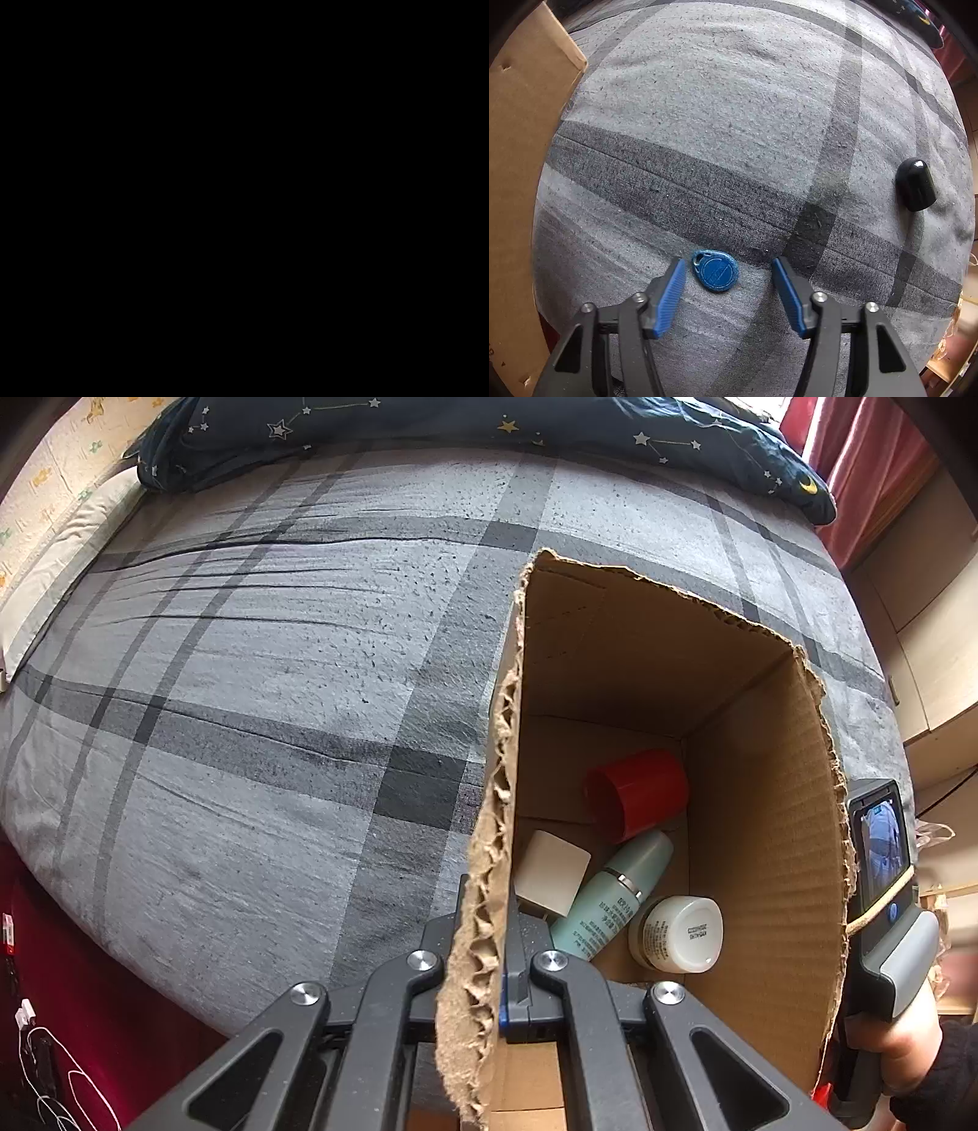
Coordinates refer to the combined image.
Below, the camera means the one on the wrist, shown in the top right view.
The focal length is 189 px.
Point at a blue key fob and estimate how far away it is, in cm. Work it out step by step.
Location: (717, 270)
Edges: (692, 271), (738, 271)
Size in the image = 738 − 692 = 46 px
Real size ≈ 3.0 cm
Distance from the camera = focal length × real size ÷ size in the image = 189 × 3.0 ÷ 46 = 12.3 cm
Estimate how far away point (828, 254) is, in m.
0.120
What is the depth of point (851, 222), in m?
0.120
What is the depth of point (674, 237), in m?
0.121
